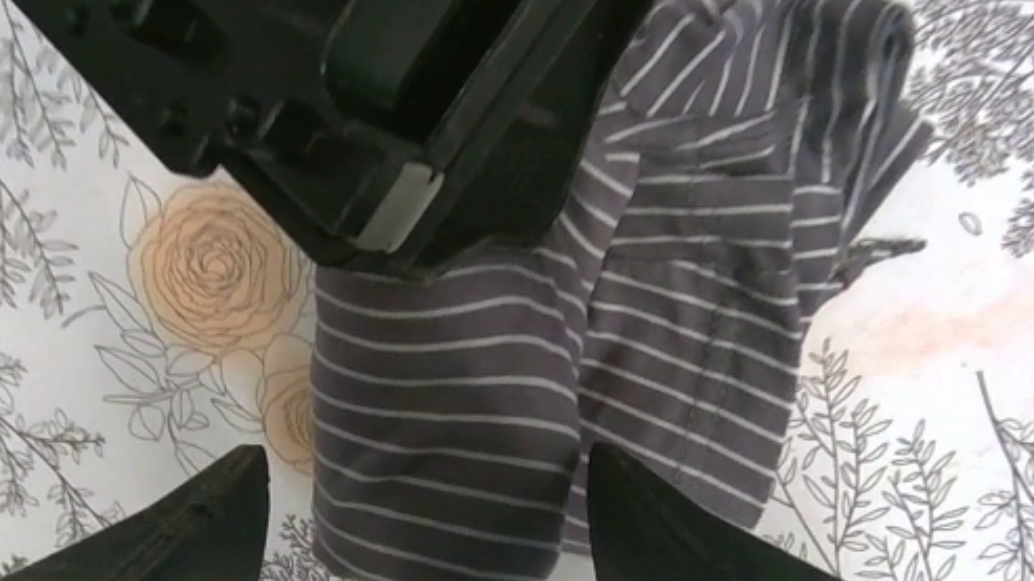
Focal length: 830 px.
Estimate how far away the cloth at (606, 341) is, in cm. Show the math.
True span ≈ 14.1 cm
Edges: (327, 565), (902, 105)
Span in pixels = √((902 − 327)² + (565 − 105)²) = 736 px
Distance = focal length × true span ÷ span in pixels = 830 × 14.1 ÷ 736 = 15.9 cm
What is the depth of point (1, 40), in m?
0.185
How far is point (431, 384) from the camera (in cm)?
14.3
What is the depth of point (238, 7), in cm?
6.8
